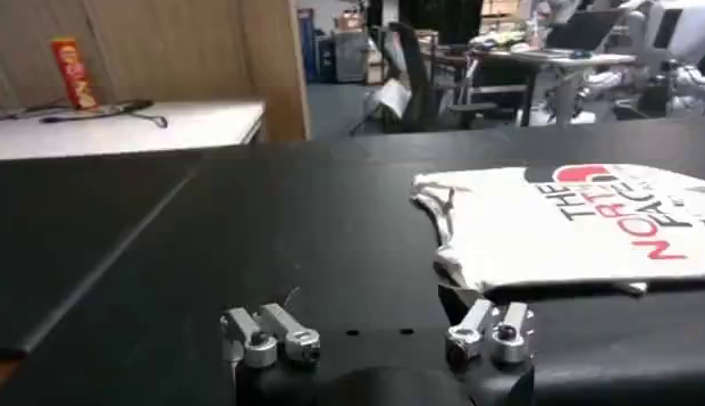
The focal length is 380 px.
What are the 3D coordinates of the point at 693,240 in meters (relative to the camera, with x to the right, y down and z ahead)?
(0.311, 0.034, 0.338)

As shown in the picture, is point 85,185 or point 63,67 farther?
point 63,67

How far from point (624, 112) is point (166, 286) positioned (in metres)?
3.740

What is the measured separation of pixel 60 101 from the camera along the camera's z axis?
1355 millimetres

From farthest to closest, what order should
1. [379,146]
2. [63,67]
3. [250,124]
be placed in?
[63,67] > [250,124] > [379,146]

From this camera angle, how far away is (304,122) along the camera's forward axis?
1.192 meters

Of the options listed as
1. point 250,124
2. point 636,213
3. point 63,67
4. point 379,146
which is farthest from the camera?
point 63,67

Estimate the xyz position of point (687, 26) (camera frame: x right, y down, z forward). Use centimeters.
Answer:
(155.5, -81.6, 173.1)

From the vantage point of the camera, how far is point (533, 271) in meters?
0.315

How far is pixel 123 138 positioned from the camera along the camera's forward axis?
35.17 inches

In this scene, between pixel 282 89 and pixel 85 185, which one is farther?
pixel 282 89

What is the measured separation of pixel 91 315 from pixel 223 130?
0.667 meters

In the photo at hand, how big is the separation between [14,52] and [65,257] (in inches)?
55.62

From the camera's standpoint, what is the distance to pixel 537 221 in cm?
37.9

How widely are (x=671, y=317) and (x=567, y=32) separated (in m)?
2.261

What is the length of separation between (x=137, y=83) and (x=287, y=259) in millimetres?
1337

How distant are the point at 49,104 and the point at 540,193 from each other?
1627 mm

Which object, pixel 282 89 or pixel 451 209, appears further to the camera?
pixel 282 89

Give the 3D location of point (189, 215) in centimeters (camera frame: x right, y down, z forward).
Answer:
(-21.4, 1.6, 49.0)

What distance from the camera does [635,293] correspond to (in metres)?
0.301

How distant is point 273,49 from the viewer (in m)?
1.216

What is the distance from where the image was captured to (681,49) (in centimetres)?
176.0

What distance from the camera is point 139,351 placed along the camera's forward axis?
0.945ft
